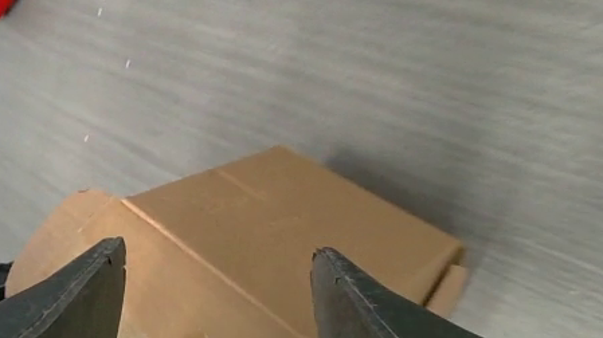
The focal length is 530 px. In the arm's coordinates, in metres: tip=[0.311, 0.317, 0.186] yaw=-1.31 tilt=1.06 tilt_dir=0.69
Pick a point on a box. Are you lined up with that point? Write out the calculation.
Box: at (251, 271)
Spot straight below the gripper: (404, 234)
Offset right in the image ≈ -0.009 m
Offset up in the image ≈ -0.008 m
Image right, in the arm's axes = (cos(yaw), sin(yaw)) = (cos(-1.31), sin(-1.31)) = (0.258, -0.966)
Image up, in the arm's axes = (-sin(yaw), cos(yaw)) = (0.966, 0.258)
Move = offset right · image right + offset up · image up = -0.009 · (0.258, -0.966) + (-0.008) · (0.966, 0.258) = (-0.010, 0.007) m
Goal = tip + move = (0.311, 0.317) + (-0.010, 0.007) = (0.301, 0.324) m
Distance to move = √((-0.010)² + 0.007²) = 0.012 m
Lined up (within 0.02 m)? 0.012 < 0.02, so yes
